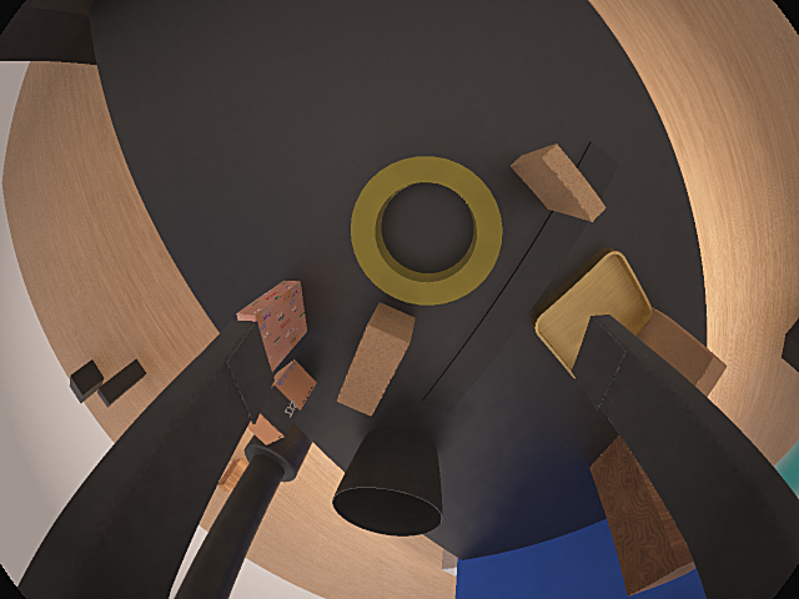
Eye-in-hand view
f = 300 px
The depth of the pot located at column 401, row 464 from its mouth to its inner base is 9.1 centimeters.
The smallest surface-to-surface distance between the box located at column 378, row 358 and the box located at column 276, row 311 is 5.6 centimeters.
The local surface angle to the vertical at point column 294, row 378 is 0°.
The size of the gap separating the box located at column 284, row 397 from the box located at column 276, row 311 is 3.7 centimeters.
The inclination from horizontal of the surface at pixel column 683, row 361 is 90°.
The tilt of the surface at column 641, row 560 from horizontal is 90°.
